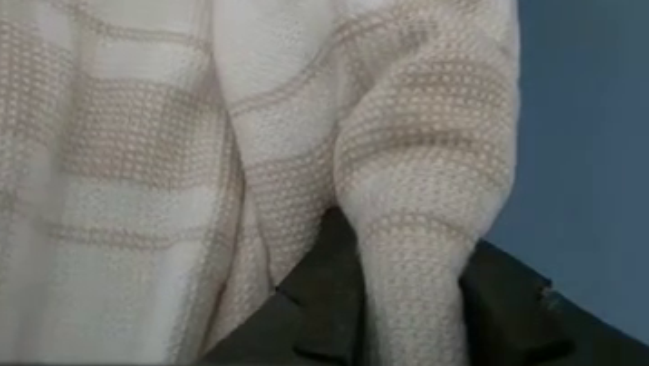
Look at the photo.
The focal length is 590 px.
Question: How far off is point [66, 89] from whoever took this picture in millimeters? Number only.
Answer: 112

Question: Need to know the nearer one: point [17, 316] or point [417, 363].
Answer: point [417, 363]

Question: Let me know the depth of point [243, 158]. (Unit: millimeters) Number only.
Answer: 112

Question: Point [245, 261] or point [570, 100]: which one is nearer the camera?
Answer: point [245, 261]

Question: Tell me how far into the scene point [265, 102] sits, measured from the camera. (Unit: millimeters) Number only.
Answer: 111

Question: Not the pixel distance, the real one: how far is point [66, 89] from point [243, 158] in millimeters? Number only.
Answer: 37

